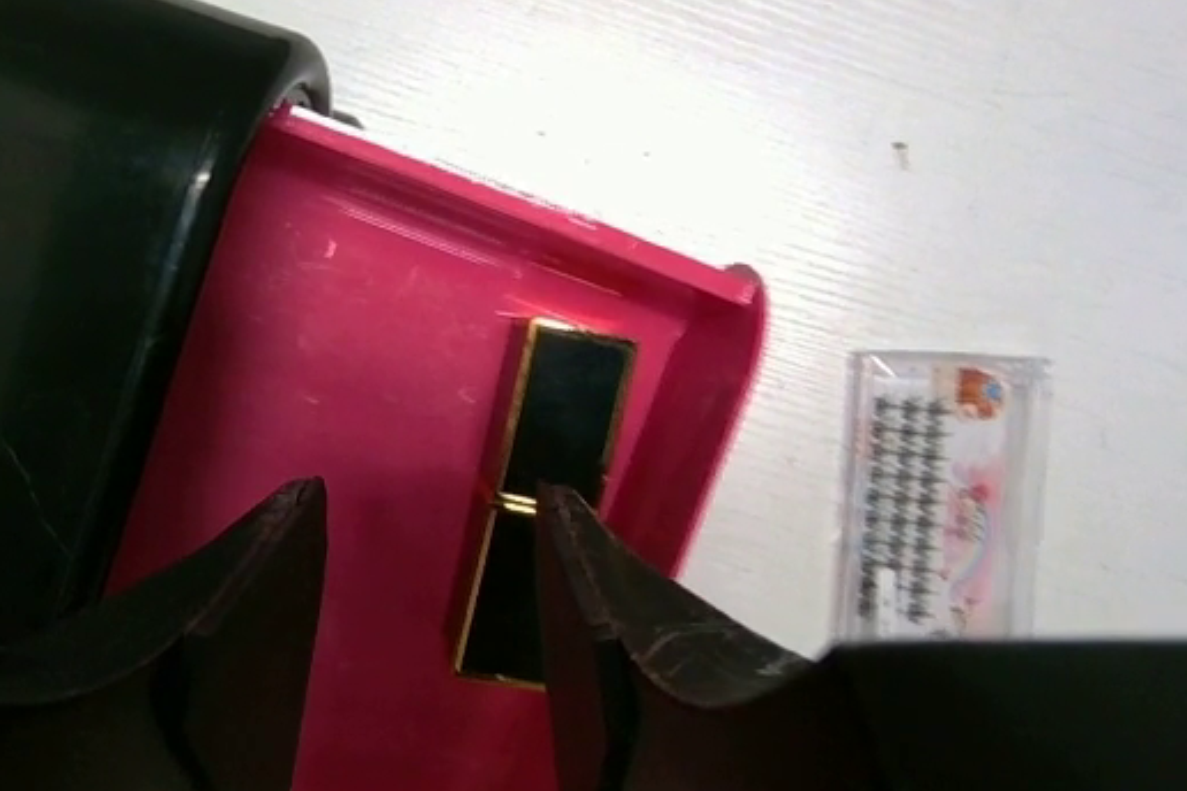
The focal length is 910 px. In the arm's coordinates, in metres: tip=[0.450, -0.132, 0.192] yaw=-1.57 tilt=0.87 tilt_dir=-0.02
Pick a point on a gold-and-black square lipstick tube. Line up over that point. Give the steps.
Gold-and-black square lipstick tube: pixel (555, 428)
Where the gripper would land: (430, 475)
Gap right in the image ≈ 0.025 m
Gap up in the image ≈ 0.011 m
Image right, in the arm's axes = (cos(yaw), sin(yaw)) = (cos(-1.57), sin(-1.57)) = (0.001, -1.000)
Image up, in the arm's axes = (-sin(yaw), cos(yaw)) = (1.000, 0.001)
Move = gap right × image right + gap up × image up = 0.025 × (0.001, -1.000) + 0.011 × (1.000, 0.001) = (0.011, -0.025) m
New position = tip + move = (0.450, -0.132) + (0.011, -0.025) = (0.461, -0.157) m
Distance to move = √(0.011² + (-0.025)²) = 0.027 m
Lined up to begin with (within 0.02 m)? 0.027 ≥ 0.02, so no
